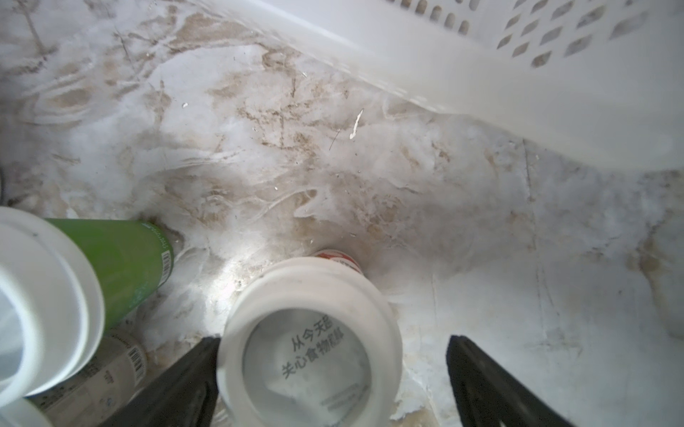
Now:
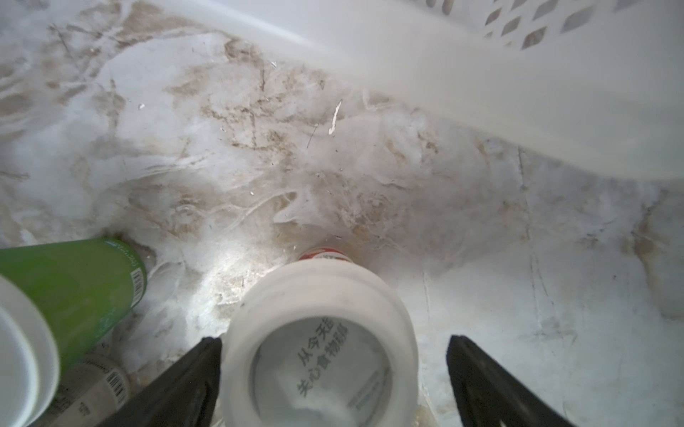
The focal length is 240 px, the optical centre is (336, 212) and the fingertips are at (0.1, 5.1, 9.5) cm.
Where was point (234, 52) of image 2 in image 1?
[270, 62]
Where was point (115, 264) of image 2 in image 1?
[150, 244]
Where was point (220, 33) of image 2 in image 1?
[259, 45]
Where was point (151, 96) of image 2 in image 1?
[194, 96]
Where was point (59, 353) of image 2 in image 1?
[105, 312]
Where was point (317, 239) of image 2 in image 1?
[333, 235]
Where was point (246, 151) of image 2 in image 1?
[274, 149]
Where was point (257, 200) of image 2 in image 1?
[280, 195]
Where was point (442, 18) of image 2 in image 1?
[460, 38]
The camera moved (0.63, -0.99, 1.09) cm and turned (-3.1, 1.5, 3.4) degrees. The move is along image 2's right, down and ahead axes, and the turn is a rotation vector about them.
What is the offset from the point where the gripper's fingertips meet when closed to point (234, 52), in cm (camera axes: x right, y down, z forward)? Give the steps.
Same point in image 1: (270, 62)
Lens distortion: small
Without the rotation = (270, 62) rotated by (3.1, -1.5, -3.4) degrees = (251, 47)
Parallax in x = 251 − 234 = 17 px
Pixels from centre = 251 − 336 = -85 px
Depth = (focal length × move right − pixels from centre × move ahead) / parallax = (240 × 0.63 − (-85) × 1.09) / 17 = (151.2 − (-92.65)) / 17 = 243.85 / 17 = 14.3 cm
Right of the camera ≈ -6.1 cm
Down from the camera ≈ -8.9 cm
Offset = (right, down, depth) − fingertips = (-6.1, -8.9, 14.3) − (0.1, 5.1, 9.5) = (-6.2, -14.0, 4.8) cm
If I closed now, would that point be between the fingertips? no
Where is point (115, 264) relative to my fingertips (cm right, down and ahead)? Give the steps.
Same point in image 1: (150, 244)
Lens distortion: small
Without the rotation = (150, 244) rotated by (3.1, -1.5, -3.4) degrees = (143, 243)
Parallax in x = 143 − 115 = 28 px
Pixels from centre = 143 − 336 = -193 px
Depth = (focal length × move right − pixels from centre × move ahead) / parallax = (240 × 0.63 − (-193) × 1.09) / 28 = (151.2 − (-210.37)) / 28 = 361.57 / 28 = 12.9 cm
Right of the camera ≈ -11.9 cm
Down from the camera ≈ 2.6 cm
Offset = (right, down, depth) − fingertips = (-11.9, 2.6, 12.9) − (0.1, 5.1, 9.5) = (-12.0, -2.5, 3.4) cm
If I closed now, would that point be between the fingertips? no
